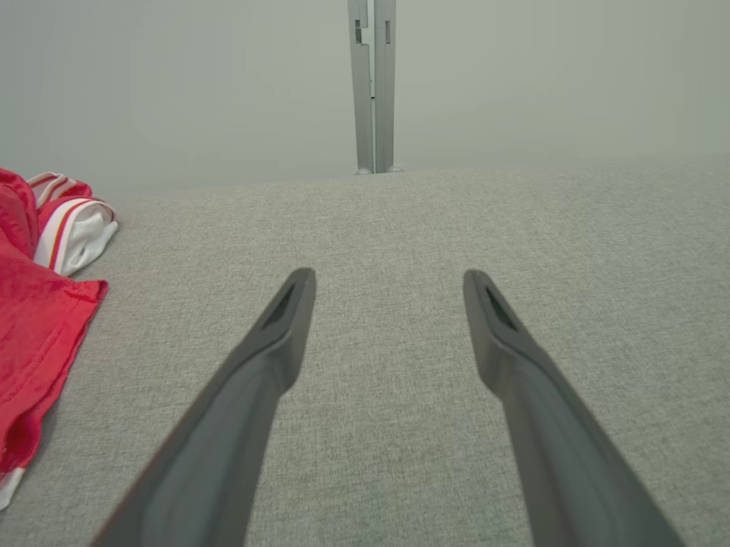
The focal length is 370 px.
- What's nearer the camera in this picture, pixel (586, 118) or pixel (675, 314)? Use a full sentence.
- In the depth comparison of pixel (586, 118) and pixel (675, 314), the closer one is pixel (675, 314).
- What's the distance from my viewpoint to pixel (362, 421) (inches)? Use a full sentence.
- The estimated depth of pixel (362, 421) from the camera is 7.3 inches.
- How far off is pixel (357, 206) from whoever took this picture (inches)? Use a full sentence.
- The range from the camera to pixel (357, 206) is 13.9 inches.
